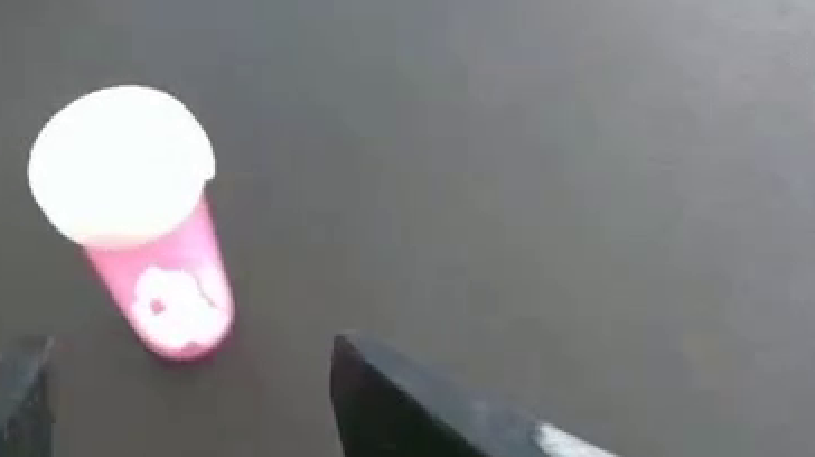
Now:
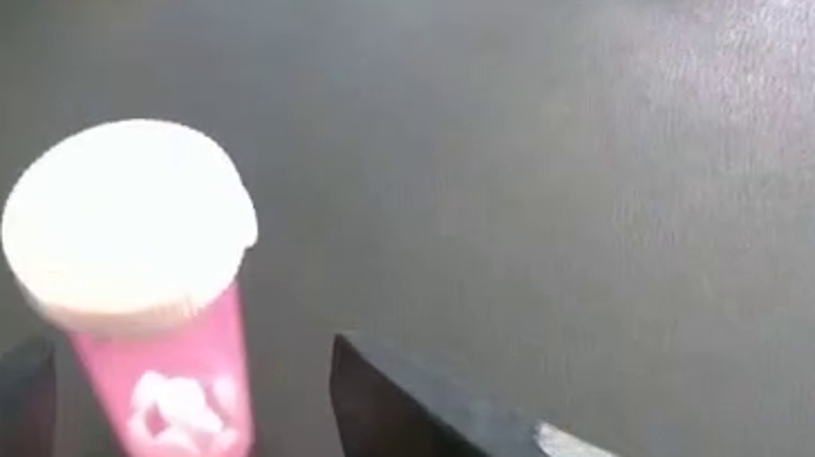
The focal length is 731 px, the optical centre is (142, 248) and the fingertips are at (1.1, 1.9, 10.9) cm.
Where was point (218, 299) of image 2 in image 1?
[195, 214]
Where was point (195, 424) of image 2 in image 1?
[188, 305]
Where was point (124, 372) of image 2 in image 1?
[129, 269]
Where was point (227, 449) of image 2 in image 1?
[214, 324]
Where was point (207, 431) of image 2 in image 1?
[197, 310]
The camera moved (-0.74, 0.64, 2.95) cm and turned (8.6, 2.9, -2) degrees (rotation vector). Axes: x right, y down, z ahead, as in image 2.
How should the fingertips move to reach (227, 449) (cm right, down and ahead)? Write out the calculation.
Same point in image 1: (214, 324)
Lens distortion: small
Corrected for the turn = (214, 324) rotated by (-8.6, -2.9, 2) degrees = (174, 439)
Shift in x = 174 - 227 = -53 px
Pixels from centre = 174 - 142 = 32 px
Depth = (focal length · move right - pixels from centre · move ahead) / shift = (731 · (-0.74) - 32 · 2.95) / (-53) = (-540.94 - 94.4) / (-53) = -635.34 / (-53) = 12.0 cm
Right of the camera = (x - centre x) · depth / focal length = (227 - 142) · 12.0 / 731 = 1.4 cm
Down from the camera = (y - centre y) · depth / focal length = (449 - 248) · 12.0 / 731 = 3.3 cm
From the fingertips = (right, down, depth) - fingertips = (1.4, 3.3, 12.0) - (1.1, 1.9, 10.9) = (0.3, 1.4, 1.1) cm
Between the fingers? maybe
